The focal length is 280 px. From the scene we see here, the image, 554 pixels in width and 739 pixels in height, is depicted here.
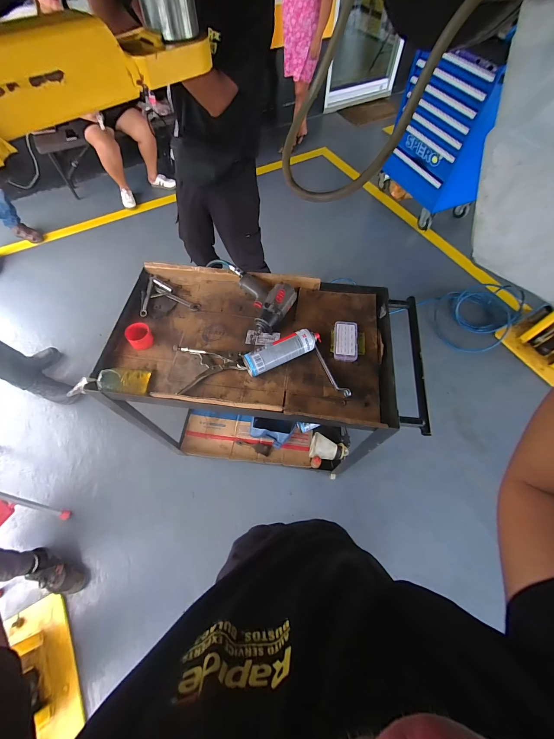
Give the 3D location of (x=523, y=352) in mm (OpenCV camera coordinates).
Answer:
(1556, -105, 1793)

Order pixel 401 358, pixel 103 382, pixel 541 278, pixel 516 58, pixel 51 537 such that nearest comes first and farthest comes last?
pixel 516 58 → pixel 541 278 → pixel 103 382 → pixel 401 358 → pixel 51 537

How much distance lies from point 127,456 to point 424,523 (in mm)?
1582

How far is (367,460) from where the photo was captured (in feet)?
5.020

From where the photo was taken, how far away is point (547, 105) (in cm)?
19.0

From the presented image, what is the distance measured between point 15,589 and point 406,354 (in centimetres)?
188.6

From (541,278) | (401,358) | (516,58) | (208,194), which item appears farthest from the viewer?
(208,194)

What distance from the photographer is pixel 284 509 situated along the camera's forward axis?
1421 mm

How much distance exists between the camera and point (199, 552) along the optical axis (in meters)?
1.351

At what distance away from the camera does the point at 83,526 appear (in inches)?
53.13

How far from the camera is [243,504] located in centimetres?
142.9

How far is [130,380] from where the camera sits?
30.67 inches

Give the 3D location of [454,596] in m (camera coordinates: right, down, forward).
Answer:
(0.828, 1.059, 1.325)

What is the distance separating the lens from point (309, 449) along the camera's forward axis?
1394mm

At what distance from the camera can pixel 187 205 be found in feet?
4.316

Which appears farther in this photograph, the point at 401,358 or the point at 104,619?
the point at 104,619

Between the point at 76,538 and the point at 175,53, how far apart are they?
1733 mm

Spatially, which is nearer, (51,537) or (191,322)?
(191,322)

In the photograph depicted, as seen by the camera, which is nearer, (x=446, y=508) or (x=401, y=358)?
(x=401, y=358)

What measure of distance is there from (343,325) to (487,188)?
1.960ft

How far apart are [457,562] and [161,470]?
1522 millimetres

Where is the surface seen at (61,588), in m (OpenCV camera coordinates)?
(-0.924, 0.937, 1.214)

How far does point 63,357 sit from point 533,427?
218.7 centimetres
